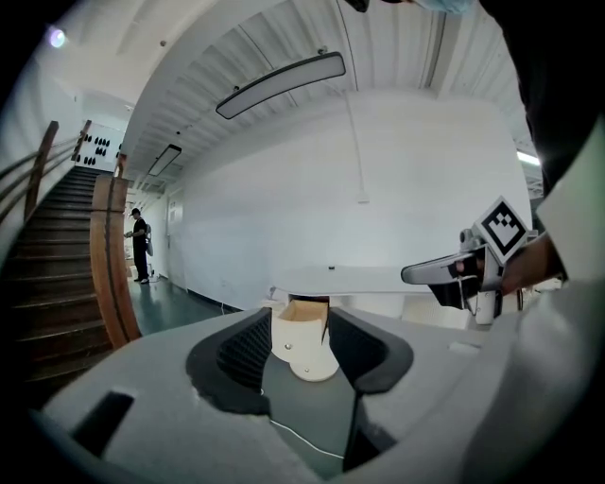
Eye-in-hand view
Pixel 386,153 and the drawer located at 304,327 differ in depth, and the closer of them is the drawer located at 304,327.
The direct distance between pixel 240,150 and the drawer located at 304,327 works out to 2176 mm.
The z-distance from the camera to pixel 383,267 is 1085 mm.
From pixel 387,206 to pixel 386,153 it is 499 mm.
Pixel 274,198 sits 1487 mm from the camera.
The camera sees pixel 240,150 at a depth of 1713 mm.
